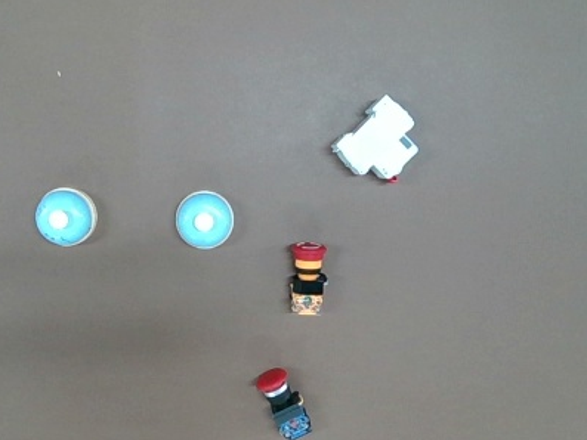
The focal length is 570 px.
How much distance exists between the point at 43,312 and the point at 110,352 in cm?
8.9

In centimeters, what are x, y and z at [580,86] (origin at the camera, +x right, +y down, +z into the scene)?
(31.2, -14.5, 66.9)

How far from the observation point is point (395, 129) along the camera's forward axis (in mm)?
616

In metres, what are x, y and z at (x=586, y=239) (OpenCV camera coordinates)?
(0.333, 0.024, 0.687)

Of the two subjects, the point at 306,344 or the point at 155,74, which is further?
the point at 306,344

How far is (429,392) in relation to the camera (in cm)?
68.6

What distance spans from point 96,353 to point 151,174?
0.218 metres

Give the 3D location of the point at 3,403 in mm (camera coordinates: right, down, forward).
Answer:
(-342, 217, 632)

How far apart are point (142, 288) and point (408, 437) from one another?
365 mm

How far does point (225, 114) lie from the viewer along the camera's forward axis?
0.630 meters

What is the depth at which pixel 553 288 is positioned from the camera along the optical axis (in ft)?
2.260

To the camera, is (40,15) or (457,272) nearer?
(40,15)

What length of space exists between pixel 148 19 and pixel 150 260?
0.855 feet

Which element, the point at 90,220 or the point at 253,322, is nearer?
the point at 90,220

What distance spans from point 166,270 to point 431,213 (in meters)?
0.306

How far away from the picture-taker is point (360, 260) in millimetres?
662

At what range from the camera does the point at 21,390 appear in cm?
63.2

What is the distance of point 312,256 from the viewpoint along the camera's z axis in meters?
0.622

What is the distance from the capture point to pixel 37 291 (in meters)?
0.624

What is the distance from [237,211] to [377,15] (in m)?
0.259

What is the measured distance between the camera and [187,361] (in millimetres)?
651
